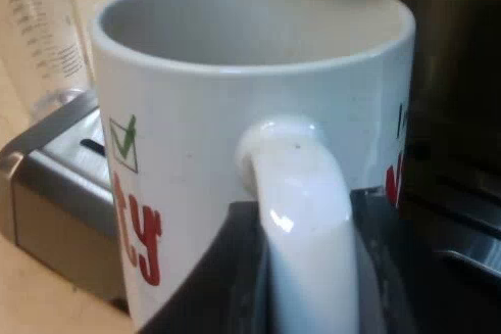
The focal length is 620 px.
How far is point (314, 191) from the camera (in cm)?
10.4
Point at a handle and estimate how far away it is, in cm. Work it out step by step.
Position in the image: (295, 178)
Endpoints: (268, 235), (351, 216)
Apparent span = √((351 - 268)² + (235 - 216)²) = 85 px
Physical span ≈ 1.4 cm
Depth = focal length × physical span / apparent span = 620 × 1.4 / 85 = 10.2 cm
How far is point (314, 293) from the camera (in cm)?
9.5
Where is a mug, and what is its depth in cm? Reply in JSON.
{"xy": [250, 86], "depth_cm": 12.2}
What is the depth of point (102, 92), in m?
0.14
